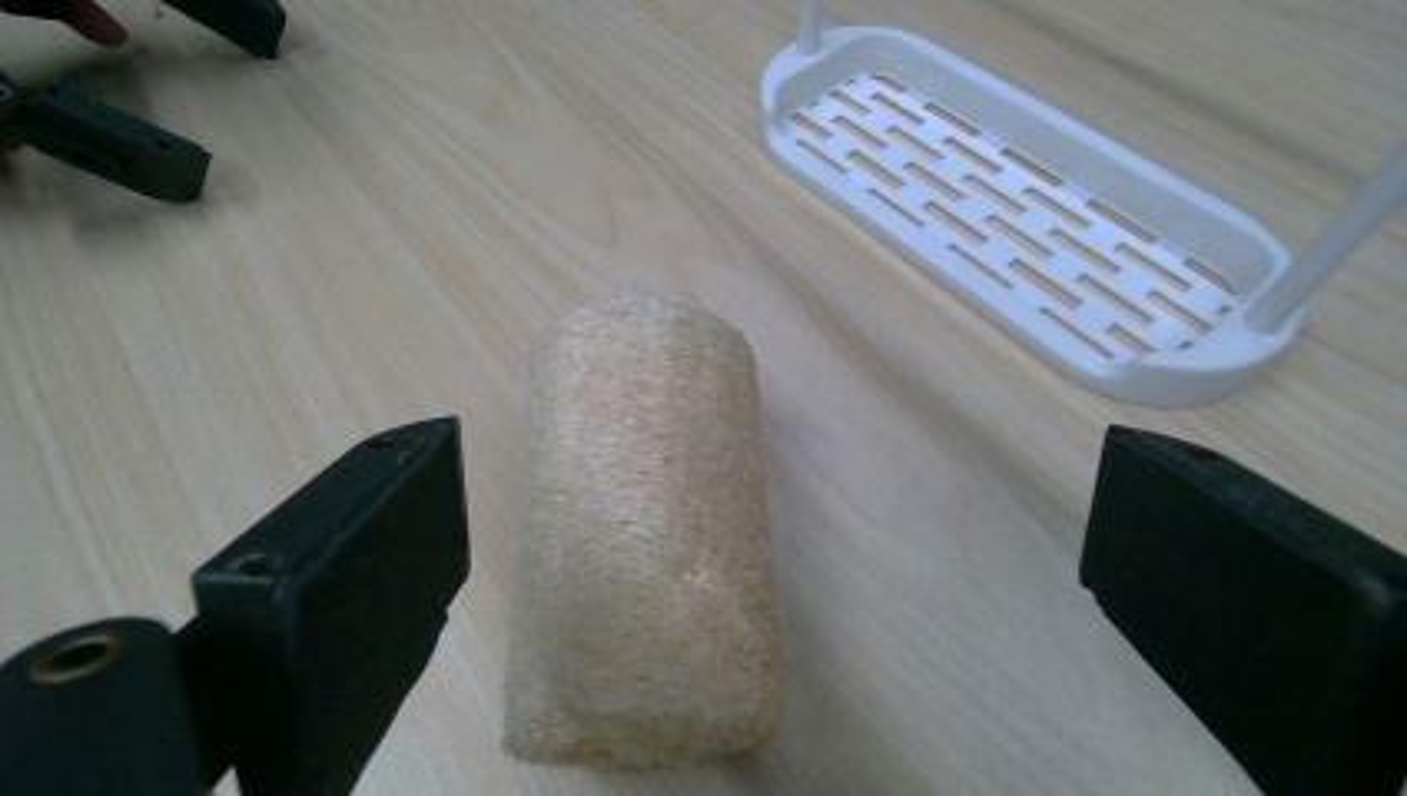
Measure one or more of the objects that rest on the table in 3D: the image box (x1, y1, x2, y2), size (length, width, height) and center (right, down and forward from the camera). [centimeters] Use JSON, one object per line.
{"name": "beige loofah sponge", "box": [504, 292, 783, 766], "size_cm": [7.9, 4.3, 4.9], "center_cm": [-1.0, 2.8, 14.1]}

